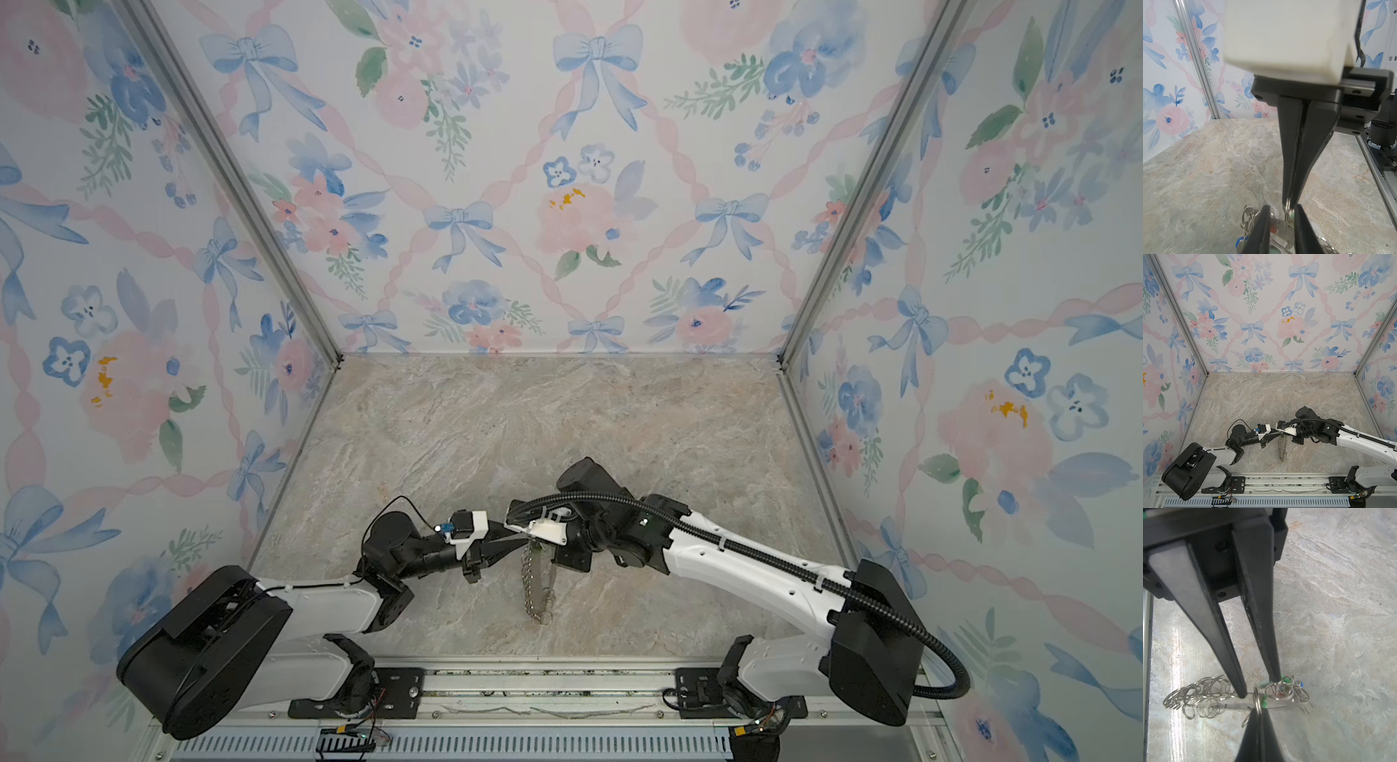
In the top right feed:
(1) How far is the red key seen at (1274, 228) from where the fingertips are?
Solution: 0.9 centimetres
